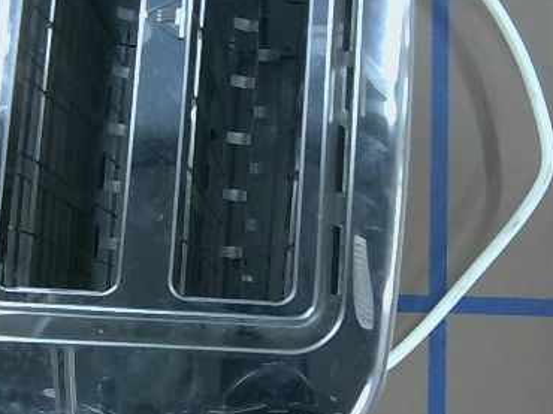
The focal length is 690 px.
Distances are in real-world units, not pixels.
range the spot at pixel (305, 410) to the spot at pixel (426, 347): 196mm
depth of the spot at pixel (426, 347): 379mm
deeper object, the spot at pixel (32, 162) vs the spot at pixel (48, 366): the spot at pixel (32, 162)
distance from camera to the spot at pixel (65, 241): 295mm
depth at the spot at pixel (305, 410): 199mm
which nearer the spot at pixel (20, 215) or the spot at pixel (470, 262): the spot at pixel (20, 215)
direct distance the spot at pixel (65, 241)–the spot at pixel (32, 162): 64mm
